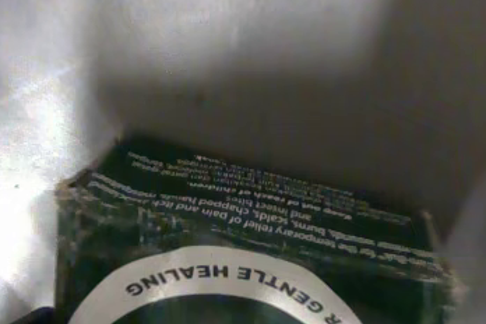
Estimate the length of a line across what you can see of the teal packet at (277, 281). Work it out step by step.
True size ≈ 6.3 cm
Edges: (58, 279), (453, 284)
Size in pixels = √((453 - 58)² + (284 - 279)²) = 395 px
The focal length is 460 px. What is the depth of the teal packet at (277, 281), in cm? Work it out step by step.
Depth = focal length · true size / size in pixels = 460 · 6.3 / 395 = 7.3 cm
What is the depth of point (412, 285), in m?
0.070
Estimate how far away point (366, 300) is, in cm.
7.1
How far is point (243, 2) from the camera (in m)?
0.077
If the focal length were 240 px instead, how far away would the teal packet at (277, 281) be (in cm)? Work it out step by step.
Depth = focal length · true size / size in pixels = 240 · 6.3 / 395 = 3.8 cm
